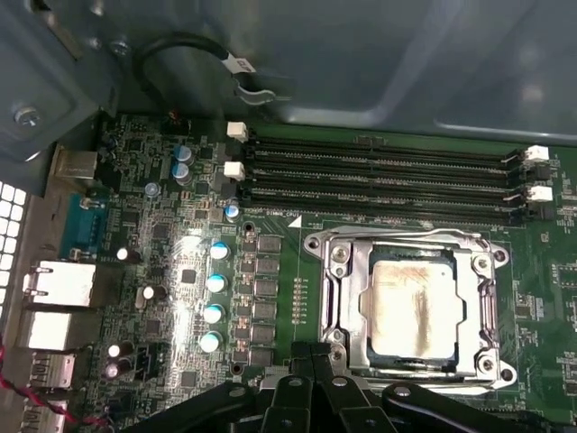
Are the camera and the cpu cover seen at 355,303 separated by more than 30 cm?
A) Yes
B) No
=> B)
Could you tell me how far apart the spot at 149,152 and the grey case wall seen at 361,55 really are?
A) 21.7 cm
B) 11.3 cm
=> B)
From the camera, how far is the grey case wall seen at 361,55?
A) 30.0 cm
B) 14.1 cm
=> B)
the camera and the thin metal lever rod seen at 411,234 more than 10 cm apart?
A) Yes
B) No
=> A)
